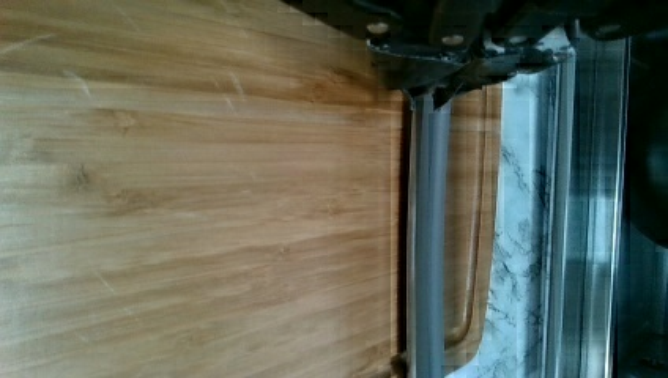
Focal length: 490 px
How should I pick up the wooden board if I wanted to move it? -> Hold it firmly by opposite edges and keep it level, after clearing away anything resting on it.
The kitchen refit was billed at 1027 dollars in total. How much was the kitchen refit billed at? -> The kitchen refit was billed at 1027 dollars.
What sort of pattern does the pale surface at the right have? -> White with dark marble-like veins
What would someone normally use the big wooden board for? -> It is normally used as a surface for cutting and preparing food.
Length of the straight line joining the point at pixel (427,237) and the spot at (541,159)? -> about 19.3 cm
